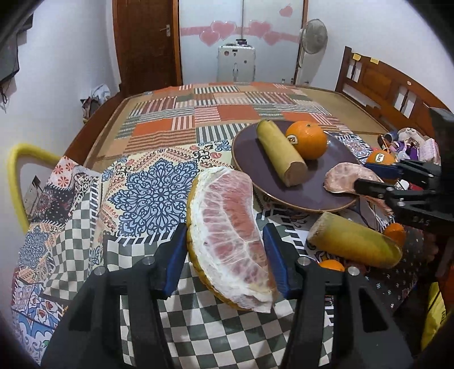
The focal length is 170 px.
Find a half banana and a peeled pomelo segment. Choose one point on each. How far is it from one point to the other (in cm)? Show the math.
Half banana: pixel (281, 153), depth ≈ 19.3 cm
Peeled pomelo segment: pixel (343, 177), depth ≈ 17.7 cm
Offset across the image ≈ 8.3 cm
Depth offset = 19.3 - 17.7 = 1.6 cm
Total distance = sqrt(offset across the image^2 + depth offset^2) = sqrt(8.3^2 + 1.6^2) = 8.5 cm
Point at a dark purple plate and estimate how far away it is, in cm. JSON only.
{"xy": [250, 148], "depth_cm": 24.0}
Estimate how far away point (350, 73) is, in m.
1.072
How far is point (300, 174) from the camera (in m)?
0.189
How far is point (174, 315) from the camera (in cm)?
11.1
